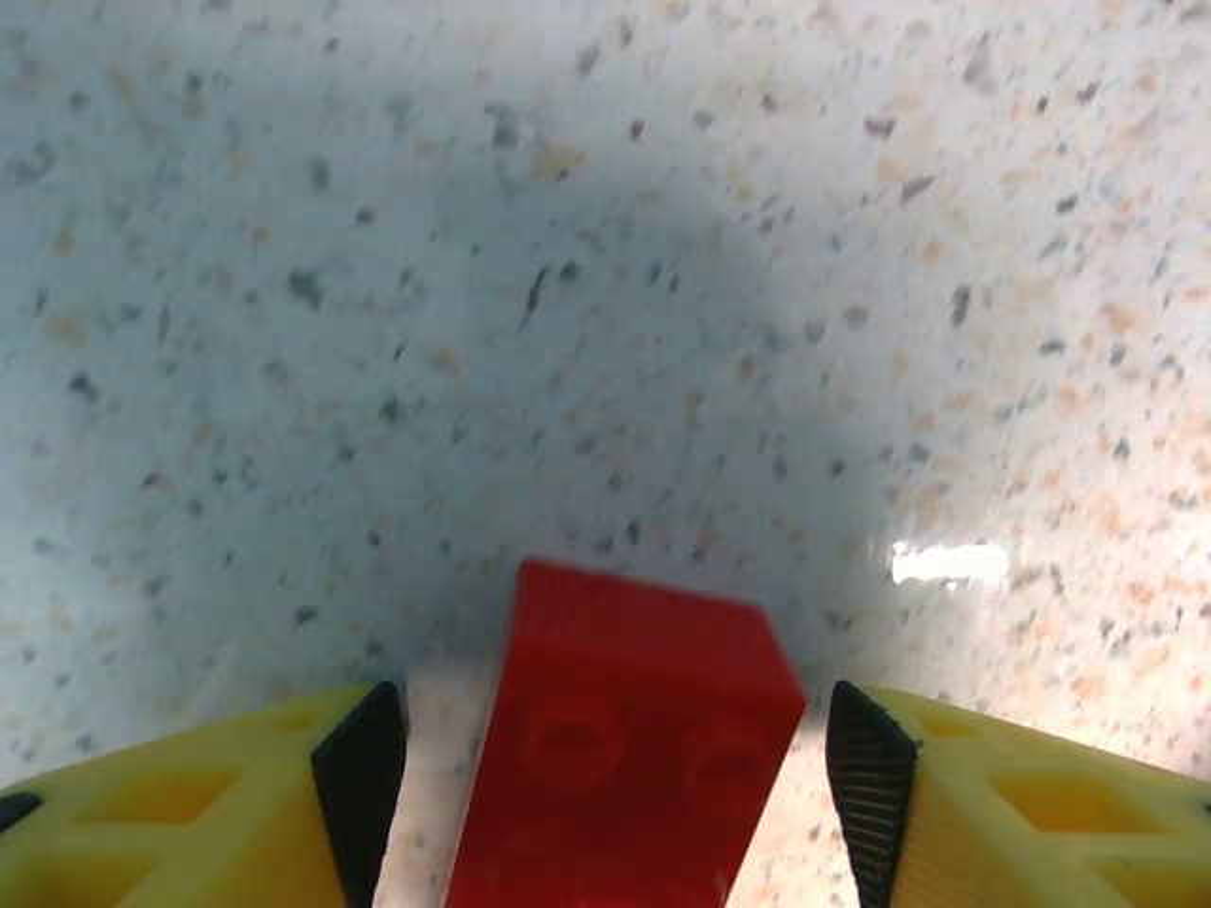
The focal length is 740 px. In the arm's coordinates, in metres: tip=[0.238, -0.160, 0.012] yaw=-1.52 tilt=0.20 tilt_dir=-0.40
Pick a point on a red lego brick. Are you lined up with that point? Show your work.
Red lego brick: at (634, 663)
Going straight down, the gripper lands at: (615, 723)
Offset right in the picture ≈ 0.001 m
Offset up in the picture ≈ 0.018 m
Picture right, in the arm's axes = (cos(yaw), sin(yaw)) = (cos(-1.52), sin(-1.52)) = (0.051, -0.999)
Picture up, in the arm's axes = (-sin(yaw), cos(yaw)) = (0.999, 0.051)
Move = offset right * picture right + offset up * picture up = 0.001 * (0.051, -0.999) + 0.018 * (0.999, 0.051) = (0.018, 0.000) m
New position = tip + move = (0.238, -0.160) + (0.018, 0.000) = (0.256, -0.160) m
Distance to move = sqrt(0.018^2 + 0.000^2) = 0.018 m
Lined up (within 0.02 m)? 0.018 < 0.02, so yes
